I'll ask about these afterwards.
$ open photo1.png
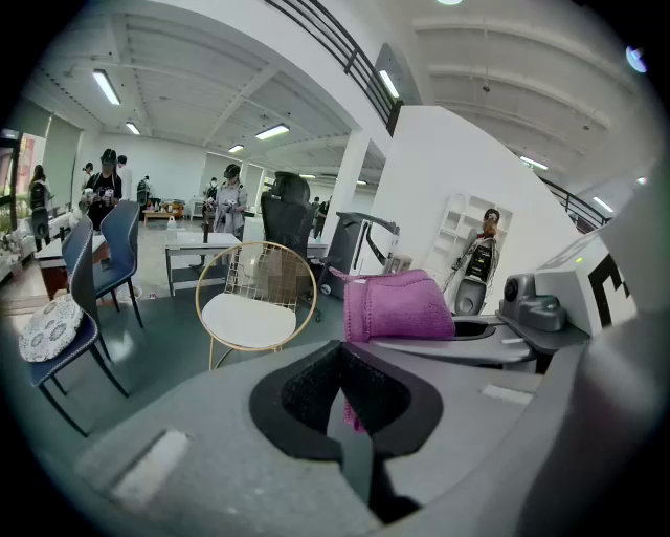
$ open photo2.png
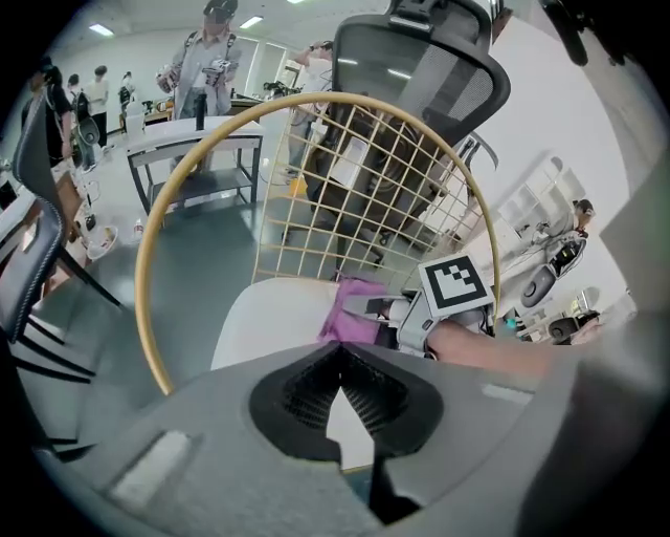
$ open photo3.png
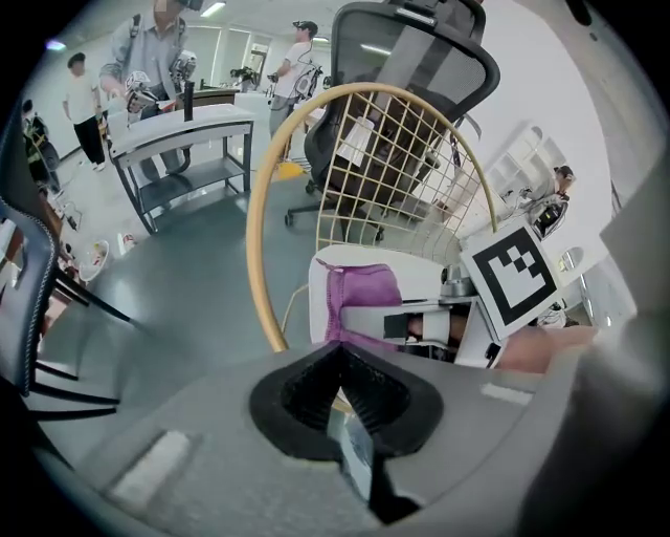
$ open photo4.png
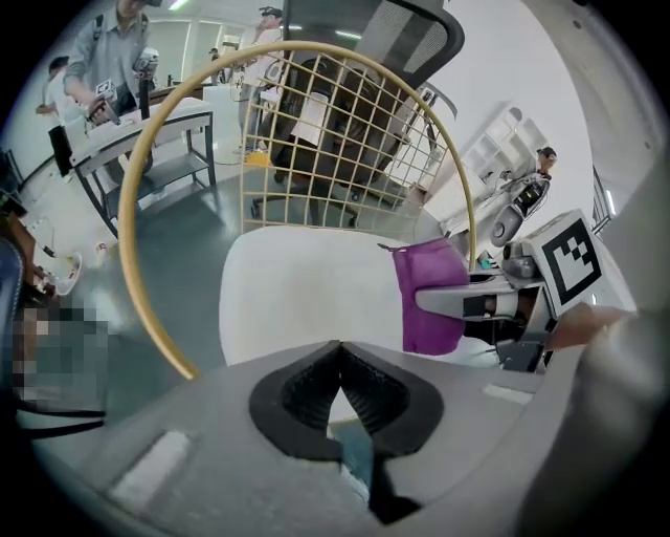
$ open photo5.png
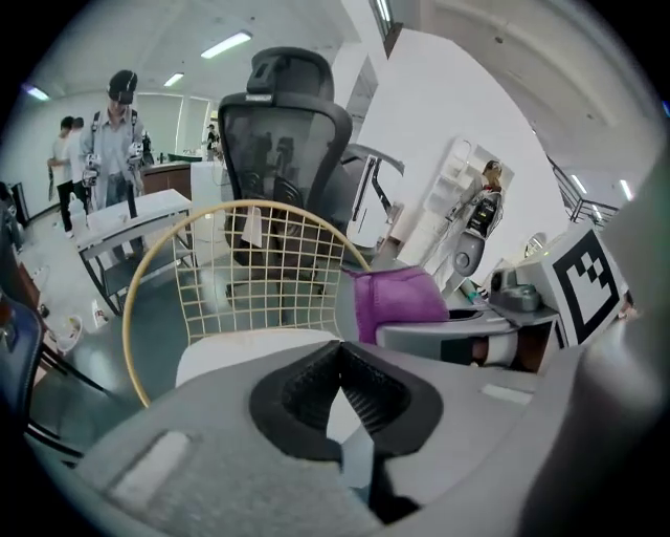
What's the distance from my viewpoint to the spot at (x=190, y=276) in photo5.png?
0.85m.
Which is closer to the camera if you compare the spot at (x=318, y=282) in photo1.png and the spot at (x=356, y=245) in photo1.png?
It looks like the spot at (x=318, y=282) in photo1.png is nearer.
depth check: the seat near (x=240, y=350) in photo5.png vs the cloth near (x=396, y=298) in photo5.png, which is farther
The farther one is the seat.
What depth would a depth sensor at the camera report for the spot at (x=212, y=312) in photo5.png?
Looks like 0.73m.
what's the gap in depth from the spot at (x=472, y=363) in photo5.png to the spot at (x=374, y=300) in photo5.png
The spot at (x=374, y=300) in photo5.png is farther by 0.06m.
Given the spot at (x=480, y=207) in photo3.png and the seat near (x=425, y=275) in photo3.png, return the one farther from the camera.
My answer is the spot at (x=480, y=207) in photo3.png.
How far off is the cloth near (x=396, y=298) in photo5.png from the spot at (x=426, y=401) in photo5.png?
Around 0.10m.
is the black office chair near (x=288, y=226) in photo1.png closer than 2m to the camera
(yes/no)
yes
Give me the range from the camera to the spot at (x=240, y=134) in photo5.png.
The depth is 0.39m.
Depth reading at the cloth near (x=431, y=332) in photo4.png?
It's roughly 0.16m from the lens.
